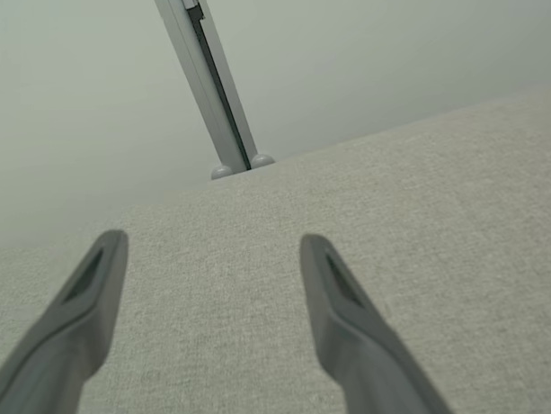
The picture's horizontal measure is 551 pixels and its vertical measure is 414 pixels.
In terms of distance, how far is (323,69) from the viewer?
2.164 feet

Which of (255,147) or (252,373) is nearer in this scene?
(252,373)

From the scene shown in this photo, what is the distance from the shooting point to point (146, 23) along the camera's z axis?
24.47 inches

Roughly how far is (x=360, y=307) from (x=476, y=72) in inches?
26.38

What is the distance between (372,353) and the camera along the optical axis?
0.249 feet

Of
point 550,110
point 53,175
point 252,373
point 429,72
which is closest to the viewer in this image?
point 252,373

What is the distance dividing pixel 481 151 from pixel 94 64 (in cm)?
55.3

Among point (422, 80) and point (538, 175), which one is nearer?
point (538, 175)

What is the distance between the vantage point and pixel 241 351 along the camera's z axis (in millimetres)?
232

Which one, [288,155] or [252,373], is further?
[288,155]

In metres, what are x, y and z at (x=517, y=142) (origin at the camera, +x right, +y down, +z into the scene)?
(0.170, -0.045, 0.335)

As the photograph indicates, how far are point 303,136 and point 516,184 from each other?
0.446m

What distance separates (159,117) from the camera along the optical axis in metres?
0.694

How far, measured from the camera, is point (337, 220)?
1.017 ft

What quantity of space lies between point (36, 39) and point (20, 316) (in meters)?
0.484

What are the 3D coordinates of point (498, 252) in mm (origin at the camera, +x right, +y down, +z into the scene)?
(117, 24, 248)

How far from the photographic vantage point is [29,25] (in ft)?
2.020

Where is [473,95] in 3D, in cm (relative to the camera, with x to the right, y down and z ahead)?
(28.4, -16.1, 68.1)

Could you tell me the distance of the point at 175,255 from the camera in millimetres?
331

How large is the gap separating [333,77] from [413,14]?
13.0cm

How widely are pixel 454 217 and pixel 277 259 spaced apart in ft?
0.361

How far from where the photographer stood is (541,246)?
0.244m

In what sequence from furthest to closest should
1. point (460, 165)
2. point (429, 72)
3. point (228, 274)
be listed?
point (429, 72)
point (460, 165)
point (228, 274)
